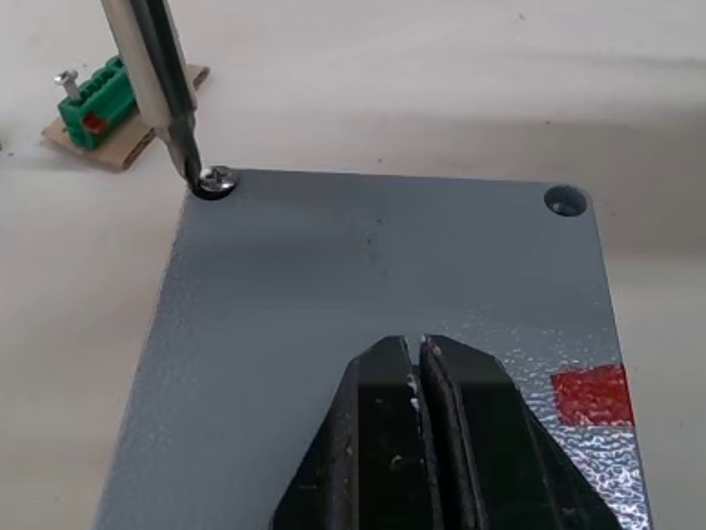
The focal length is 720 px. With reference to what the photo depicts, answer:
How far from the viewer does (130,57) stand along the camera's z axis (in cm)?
10.9

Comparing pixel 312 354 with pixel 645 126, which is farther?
pixel 645 126

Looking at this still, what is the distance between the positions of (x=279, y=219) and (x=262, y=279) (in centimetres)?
1.4

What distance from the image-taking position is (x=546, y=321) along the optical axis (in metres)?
0.11

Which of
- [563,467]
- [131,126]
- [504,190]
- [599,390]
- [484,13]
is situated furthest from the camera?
[484,13]

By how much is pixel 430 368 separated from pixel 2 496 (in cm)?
10.9

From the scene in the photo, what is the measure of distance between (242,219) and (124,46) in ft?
0.11

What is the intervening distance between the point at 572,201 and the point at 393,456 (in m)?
0.08

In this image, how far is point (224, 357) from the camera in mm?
107

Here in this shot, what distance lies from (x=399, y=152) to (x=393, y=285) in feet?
0.36

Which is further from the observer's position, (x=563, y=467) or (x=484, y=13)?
(x=484, y=13)

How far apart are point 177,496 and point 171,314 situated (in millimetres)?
30

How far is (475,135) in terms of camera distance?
0.23 meters

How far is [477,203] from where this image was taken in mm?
129

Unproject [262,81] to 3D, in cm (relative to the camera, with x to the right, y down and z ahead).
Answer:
(-3.0, -6.1, 24.2)

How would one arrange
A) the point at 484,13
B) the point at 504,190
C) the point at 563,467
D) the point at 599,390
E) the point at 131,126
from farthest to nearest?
the point at 484,13 > the point at 131,126 > the point at 504,190 > the point at 599,390 > the point at 563,467

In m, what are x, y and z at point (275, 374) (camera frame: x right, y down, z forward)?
(-0.011, 0.016, 0.106)

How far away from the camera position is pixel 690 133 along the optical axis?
230 millimetres

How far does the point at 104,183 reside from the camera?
0.694 ft

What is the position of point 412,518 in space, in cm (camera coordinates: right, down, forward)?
(0.5, 2.2, 6.3)

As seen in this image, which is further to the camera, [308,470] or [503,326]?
[503,326]

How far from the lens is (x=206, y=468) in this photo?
9.6 centimetres

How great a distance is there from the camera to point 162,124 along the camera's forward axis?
0.12 metres
